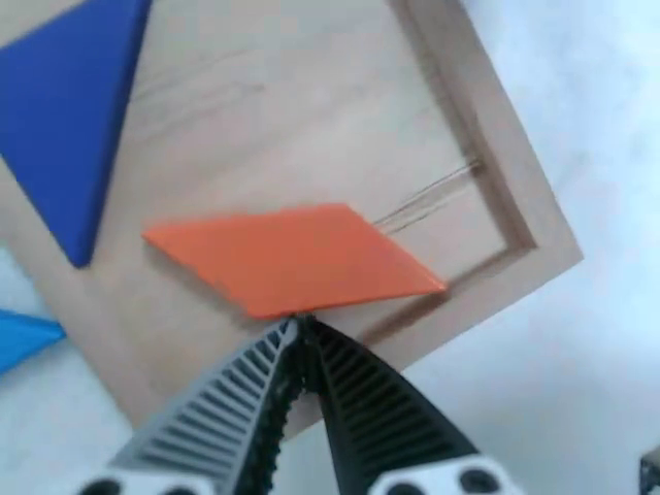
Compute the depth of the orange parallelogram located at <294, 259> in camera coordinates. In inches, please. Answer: 4.5 in
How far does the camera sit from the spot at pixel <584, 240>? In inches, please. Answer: 4.9 in
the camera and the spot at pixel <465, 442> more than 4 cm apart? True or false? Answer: true
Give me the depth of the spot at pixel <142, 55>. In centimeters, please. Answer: 11.2 cm
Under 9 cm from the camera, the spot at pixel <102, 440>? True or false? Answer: false
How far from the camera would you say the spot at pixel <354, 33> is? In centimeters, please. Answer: 11.4 cm
